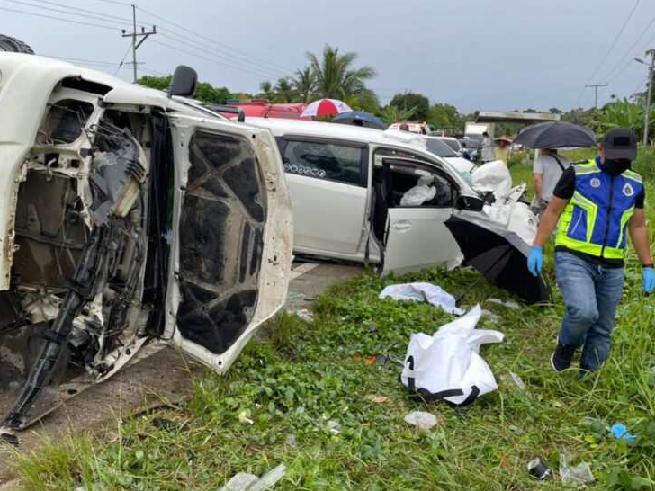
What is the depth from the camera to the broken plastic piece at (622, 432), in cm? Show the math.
Edge pixels: (610, 433), (632, 433)
Physical size across the line of sight ≈ 12.2 cm
Size in pixels = 632 - 610 = 22 px
Focal length ≈ 570 px
Depth = focal length * physical size / size in pixels = 570 * 12.2 / 22 = 316.1 cm
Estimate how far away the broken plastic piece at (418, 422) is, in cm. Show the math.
Edge pixels: (406, 414), (436, 424)
Physical size across the line of sight ≈ 18.6 cm
Size in pixels = sqrt((436 - 406)^2 + (424 - 414)^2) = 32 px
Depth = focal length * physical size / size in pixels = 570 * 18.6 / 32 = 331.3 cm
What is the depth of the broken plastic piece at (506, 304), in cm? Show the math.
Edge pixels: (486, 299), (522, 307)
Physical size across the line of sight ≈ 34.4 cm
Size in pixels = sqrt((522 - 486)^2 + (307 - 299)^2) = 37 px
Depth = focal length * physical size / size in pixels = 570 * 34.4 / 37 = 529.9 cm
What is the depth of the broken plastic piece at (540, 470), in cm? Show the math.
Edge pixels: (528, 460), (546, 478)
Physical size across the line of sight ≈ 12.7 cm
Size in pixels = sqrt((546 - 528)^2 + (478 - 460)^2) = 25 px
Depth = focal length * physical size / size in pixels = 570 * 12.7 / 25 = 289.6 cm
